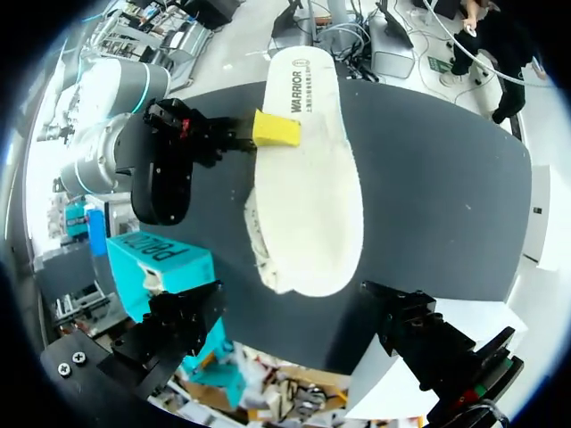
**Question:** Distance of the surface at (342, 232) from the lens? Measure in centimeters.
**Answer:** 14.0

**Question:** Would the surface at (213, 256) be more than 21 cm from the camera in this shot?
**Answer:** Yes

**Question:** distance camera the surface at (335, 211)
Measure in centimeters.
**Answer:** 14.0

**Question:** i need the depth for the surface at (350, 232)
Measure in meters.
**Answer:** 0.139

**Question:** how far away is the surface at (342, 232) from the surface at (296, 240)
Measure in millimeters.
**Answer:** 35

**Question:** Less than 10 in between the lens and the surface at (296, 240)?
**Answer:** Yes

